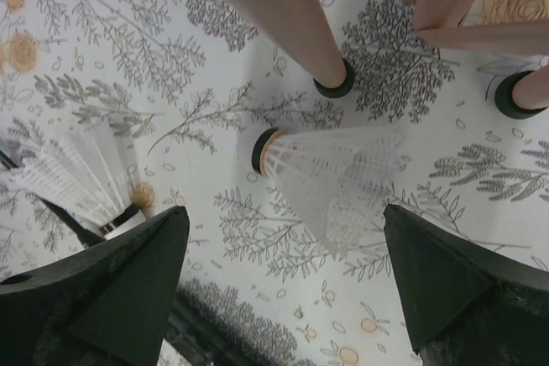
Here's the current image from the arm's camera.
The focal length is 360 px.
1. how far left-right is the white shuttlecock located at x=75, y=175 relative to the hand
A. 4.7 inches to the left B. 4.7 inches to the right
A. 4.7 inches to the left
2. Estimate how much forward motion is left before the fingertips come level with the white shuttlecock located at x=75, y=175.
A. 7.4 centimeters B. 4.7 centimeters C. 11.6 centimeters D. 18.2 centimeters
B. 4.7 centimeters
